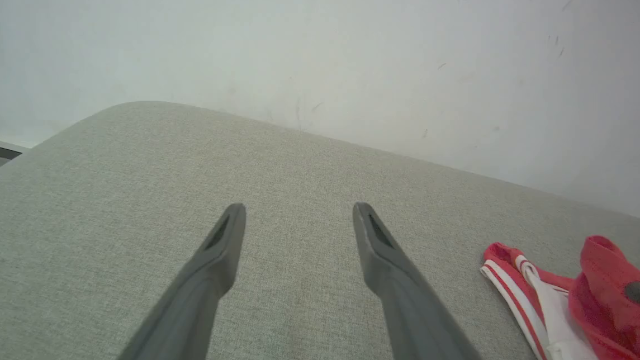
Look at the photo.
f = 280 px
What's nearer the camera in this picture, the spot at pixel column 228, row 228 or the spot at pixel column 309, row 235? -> the spot at pixel column 228, row 228
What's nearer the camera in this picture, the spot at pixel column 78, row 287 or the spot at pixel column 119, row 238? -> the spot at pixel column 78, row 287
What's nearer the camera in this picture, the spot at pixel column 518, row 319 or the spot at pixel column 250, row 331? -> the spot at pixel column 250, row 331
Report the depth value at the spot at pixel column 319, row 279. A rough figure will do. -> 216 mm
